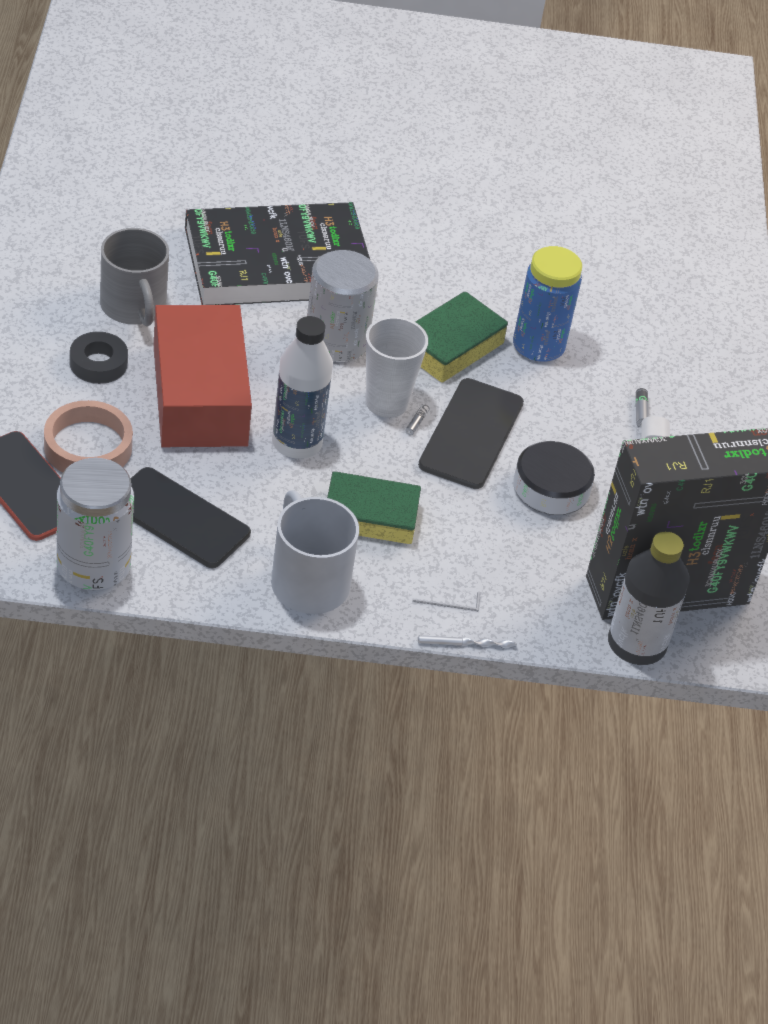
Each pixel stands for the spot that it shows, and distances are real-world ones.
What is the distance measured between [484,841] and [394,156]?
94.6 centimetres

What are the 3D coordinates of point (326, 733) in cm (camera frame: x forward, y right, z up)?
(311.6, -8.2, -31.4)

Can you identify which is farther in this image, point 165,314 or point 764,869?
point 764,869

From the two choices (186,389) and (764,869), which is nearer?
(186,389)

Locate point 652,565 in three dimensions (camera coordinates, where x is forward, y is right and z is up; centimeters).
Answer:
(215.7, 26.4, -5.3)

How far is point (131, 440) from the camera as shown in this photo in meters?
2.341

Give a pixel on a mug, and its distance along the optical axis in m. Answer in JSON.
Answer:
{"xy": [133, 275], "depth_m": 2.442}

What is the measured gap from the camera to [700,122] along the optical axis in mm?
2879

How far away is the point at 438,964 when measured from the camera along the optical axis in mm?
2882

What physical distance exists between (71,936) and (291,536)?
0.851 metres

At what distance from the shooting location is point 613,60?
2951mm

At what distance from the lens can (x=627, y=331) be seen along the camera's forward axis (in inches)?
101.72

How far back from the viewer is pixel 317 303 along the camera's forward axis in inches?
96.04

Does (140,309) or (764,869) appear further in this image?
(764,869)

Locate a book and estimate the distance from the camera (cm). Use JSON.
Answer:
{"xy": [266, 249], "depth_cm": 256.5}

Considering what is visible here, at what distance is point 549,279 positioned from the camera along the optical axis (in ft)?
7.996

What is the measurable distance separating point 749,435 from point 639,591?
0.629 ft

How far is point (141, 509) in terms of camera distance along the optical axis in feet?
7.532

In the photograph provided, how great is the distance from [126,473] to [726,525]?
1.971 ft
